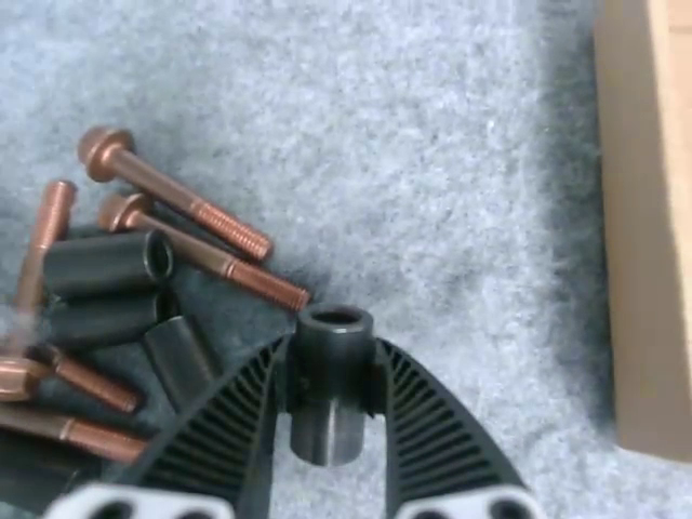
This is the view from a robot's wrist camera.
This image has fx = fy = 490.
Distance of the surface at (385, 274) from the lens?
15.9 cm.
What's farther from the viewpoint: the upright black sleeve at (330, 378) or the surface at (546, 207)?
The surface at (546, 207).
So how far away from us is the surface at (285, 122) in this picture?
17.6 cm.
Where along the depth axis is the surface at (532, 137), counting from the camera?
17.1 cm.
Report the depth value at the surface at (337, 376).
11.5 cm.
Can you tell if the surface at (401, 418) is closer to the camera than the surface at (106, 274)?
Yes.
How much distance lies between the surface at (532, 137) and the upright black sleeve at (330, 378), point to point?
11.3 cm.
